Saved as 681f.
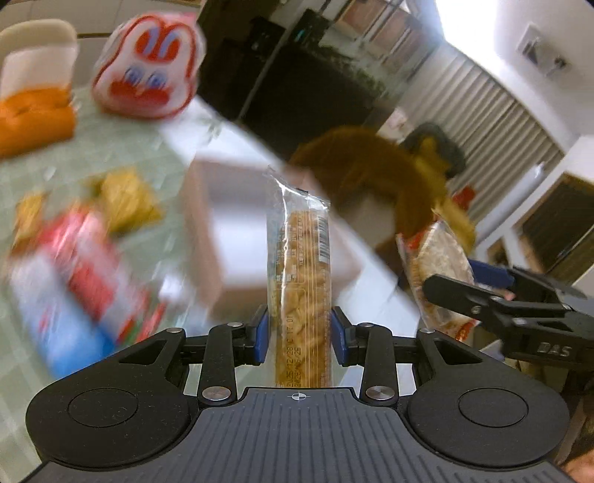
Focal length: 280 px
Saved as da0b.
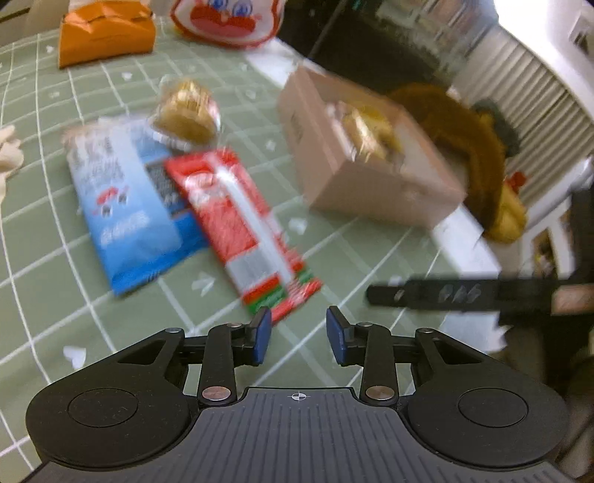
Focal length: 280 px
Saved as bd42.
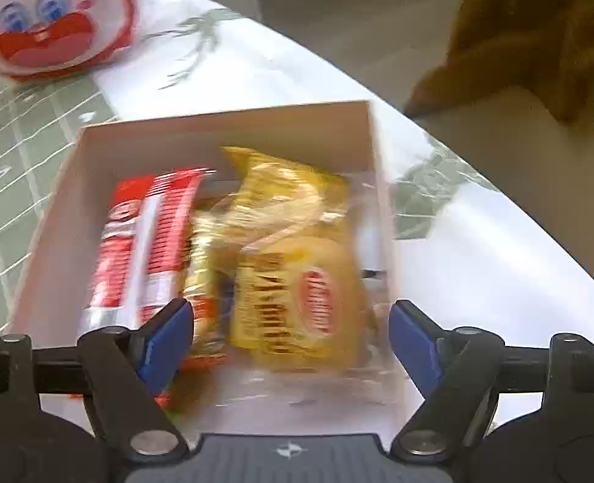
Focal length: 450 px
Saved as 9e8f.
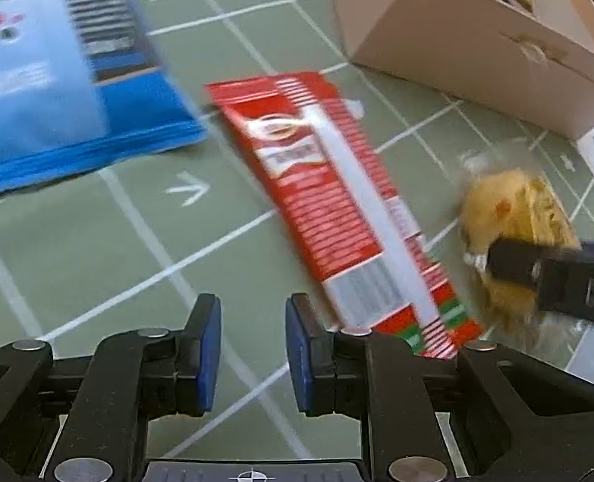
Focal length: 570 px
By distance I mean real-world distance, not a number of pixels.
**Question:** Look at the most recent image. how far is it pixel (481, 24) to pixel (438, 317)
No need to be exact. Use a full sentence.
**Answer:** A string stretched from pixel (481, 24) to pixel (438, 317) would measure 15 cm.

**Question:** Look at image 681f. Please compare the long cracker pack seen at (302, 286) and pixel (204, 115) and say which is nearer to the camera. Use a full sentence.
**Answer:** Weighing the long cracker pack seen at (302, 286) against pixel (204, 115) for camera distance, the nearer is the long cracker pack seen at (302, 286).

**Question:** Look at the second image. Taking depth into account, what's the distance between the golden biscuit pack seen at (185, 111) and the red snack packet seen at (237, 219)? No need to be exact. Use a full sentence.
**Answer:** Taking depth into account, the golden biscuit pack seen at (185, 111) and the red snack packet seen at (237, 219) are 11 cm apart.

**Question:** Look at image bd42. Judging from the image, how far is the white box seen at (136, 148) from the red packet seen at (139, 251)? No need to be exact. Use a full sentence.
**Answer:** Measured point to point, the white box seen at (136, 148) and the red packet seen at (139, 251) are 8 cm apart.

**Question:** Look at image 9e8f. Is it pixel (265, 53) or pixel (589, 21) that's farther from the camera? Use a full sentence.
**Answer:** Depth comparison of pixel (265, 53) and pixel (589, 21): the farther is pixel (589, 21).

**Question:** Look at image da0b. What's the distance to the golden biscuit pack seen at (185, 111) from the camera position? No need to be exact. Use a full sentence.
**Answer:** The estimated depth of the golden biscuit pack seen at (185, 111) from the camera is 20 cm.

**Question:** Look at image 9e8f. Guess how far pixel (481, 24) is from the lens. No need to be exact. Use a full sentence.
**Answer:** From where the picture was taken, pixel (481, 24) is about 27 cm away.

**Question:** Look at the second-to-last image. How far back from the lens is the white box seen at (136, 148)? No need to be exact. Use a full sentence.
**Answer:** The white box seen at (136, 148) lies at roughly 29 cm from the camera.

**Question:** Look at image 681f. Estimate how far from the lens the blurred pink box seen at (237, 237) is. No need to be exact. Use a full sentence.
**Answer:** The camera sees the blurred pink box seen at (237, 237) at a depth of 38 cm.

